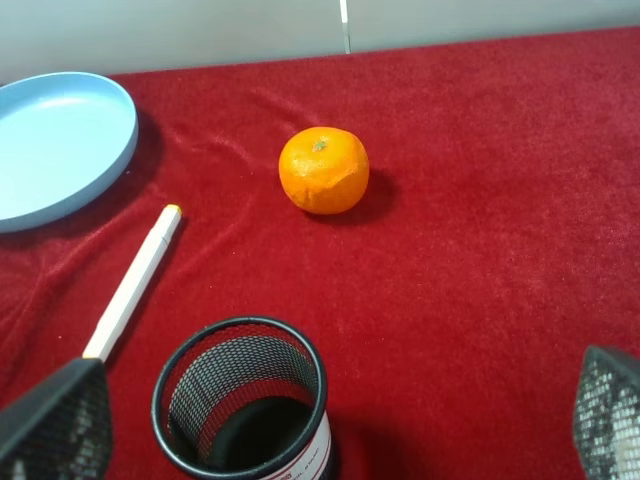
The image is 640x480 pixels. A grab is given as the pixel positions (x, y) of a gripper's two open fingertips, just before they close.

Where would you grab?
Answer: [[271, 186], [379, 169]]

